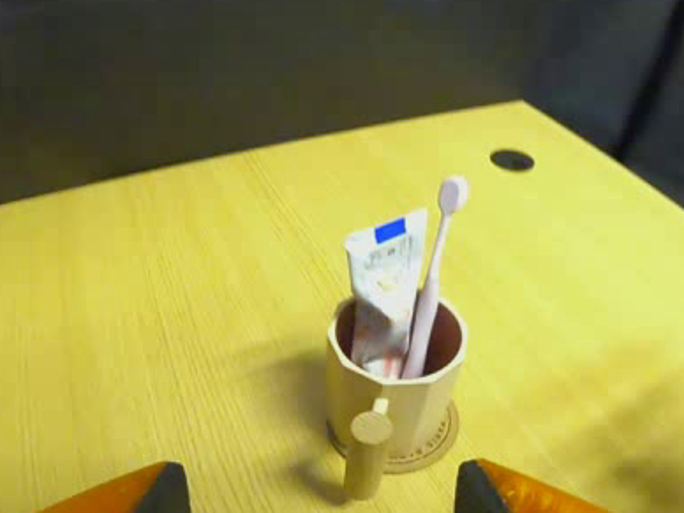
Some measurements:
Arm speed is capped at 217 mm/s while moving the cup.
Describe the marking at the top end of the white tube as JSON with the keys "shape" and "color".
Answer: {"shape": "rectangle", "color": "blue"}
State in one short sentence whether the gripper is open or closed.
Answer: The gripper is open.
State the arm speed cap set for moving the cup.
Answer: 217 mm/s
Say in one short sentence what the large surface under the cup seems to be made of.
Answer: It seems to be made of light wood or a wood-look laminate.
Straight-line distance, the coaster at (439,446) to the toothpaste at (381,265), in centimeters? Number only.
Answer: 17.4
